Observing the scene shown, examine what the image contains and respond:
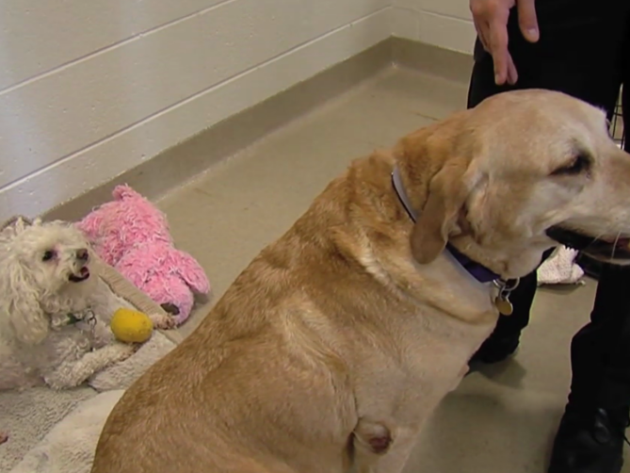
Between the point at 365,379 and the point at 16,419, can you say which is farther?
the point at 16,419

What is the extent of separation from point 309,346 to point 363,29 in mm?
2496

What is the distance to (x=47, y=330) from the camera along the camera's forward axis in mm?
2007

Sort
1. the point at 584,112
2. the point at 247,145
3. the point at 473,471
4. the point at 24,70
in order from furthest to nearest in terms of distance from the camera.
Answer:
the point at 247,145
the point at 24,70
the point at 473,471
the point at 584,112

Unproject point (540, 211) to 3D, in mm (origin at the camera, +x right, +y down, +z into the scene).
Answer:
(364, -40, 1329)

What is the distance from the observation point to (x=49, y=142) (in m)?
2.52

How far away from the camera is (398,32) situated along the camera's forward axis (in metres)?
3.75

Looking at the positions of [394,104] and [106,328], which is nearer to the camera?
[106,328]

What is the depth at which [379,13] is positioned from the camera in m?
3.66

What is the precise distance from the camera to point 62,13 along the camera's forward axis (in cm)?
239

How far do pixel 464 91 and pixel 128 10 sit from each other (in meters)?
1.57

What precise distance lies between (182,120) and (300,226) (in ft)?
5.26

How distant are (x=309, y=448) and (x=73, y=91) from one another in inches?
61.4

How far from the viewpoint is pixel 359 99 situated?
3583 mm

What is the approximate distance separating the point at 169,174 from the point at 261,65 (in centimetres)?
58

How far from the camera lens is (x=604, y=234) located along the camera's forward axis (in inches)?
52.9

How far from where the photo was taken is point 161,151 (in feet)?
9.54

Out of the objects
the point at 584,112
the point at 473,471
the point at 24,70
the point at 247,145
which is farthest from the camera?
the point at 247,145

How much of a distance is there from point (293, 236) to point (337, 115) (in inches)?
81.6

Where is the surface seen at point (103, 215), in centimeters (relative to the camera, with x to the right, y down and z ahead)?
(-67, -7, 260)

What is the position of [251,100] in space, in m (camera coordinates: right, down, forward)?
(-0.25, -0.53, 3.21)

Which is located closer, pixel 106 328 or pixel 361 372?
pixel 361 372

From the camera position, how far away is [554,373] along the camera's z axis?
2184mm
